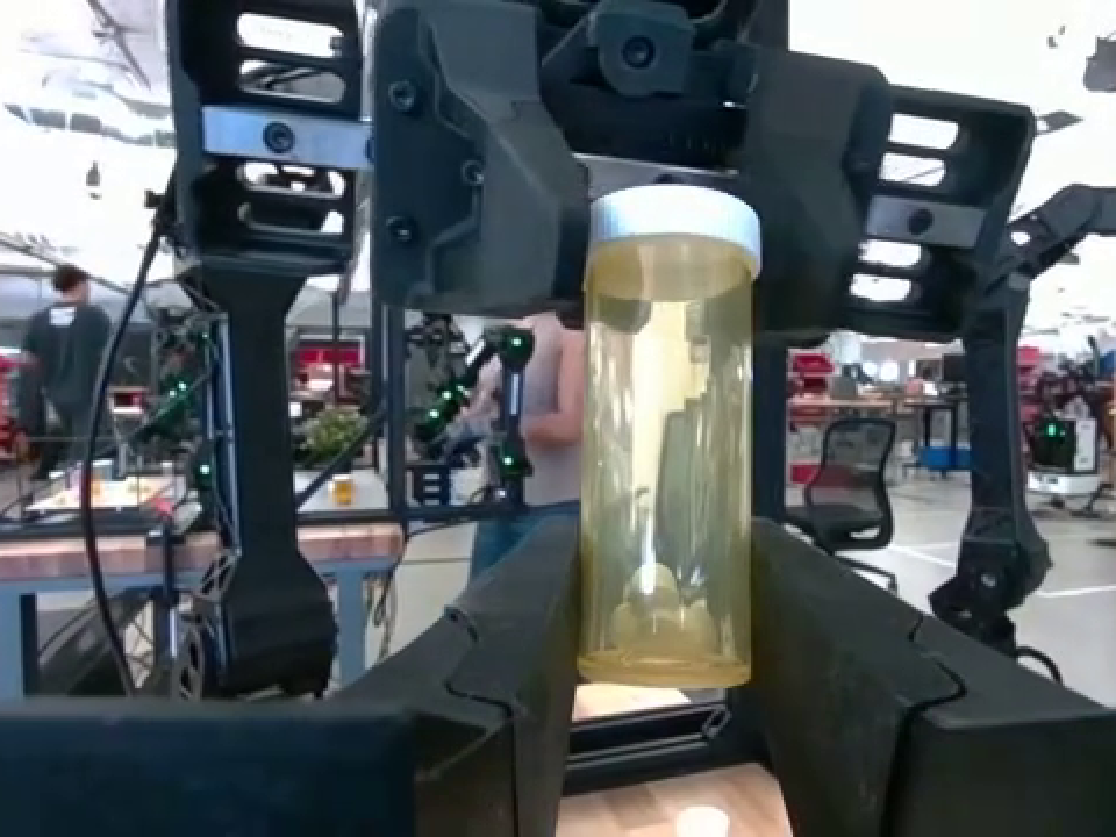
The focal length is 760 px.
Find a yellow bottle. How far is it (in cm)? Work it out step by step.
Location: (666, 442)
Endpoints: (663, 687), (674, 187)
Apparent size = sqrt((674 - 663)^2 + (687 - 187)^2) = 500 px
Real size ≈ 6.7 cm
Distance from the camera = focal length * real size / apparent size = 760 * 6.7 / 500 = 10.2 cm
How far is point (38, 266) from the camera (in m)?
4.613
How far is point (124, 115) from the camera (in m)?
4.577
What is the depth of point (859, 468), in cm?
370.0
